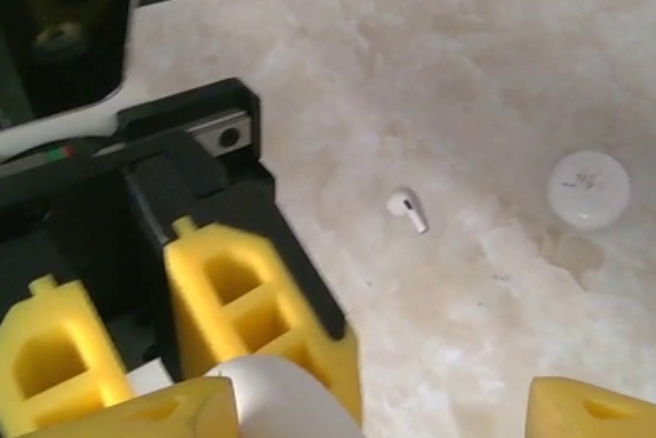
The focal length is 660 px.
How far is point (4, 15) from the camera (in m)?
0.091
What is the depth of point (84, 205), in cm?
13.3
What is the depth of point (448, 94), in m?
0.469
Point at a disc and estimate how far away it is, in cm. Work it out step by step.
Location: (588, 189)
Opposite edges: (554, 166), (622, 211)
Size in the image = √((622 − 554)² + (211 − 166)²) = 82 px
True size ≈ 4.8 cm
Distance = focal length × true size ÷ size in the image = 660 × 4.8 ÷ 82 = 38.6 cm
